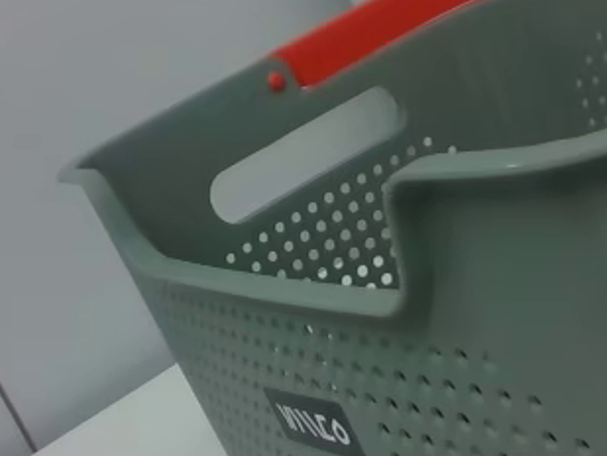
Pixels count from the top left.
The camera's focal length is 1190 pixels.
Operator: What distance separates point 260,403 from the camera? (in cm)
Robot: The camera is 42.2 centimetres from point 260,403.
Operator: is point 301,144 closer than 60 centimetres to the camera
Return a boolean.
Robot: false
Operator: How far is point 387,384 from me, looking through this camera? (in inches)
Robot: About 12.7 inches.
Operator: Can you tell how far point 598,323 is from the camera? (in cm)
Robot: 24.2 centimetres, roughly.
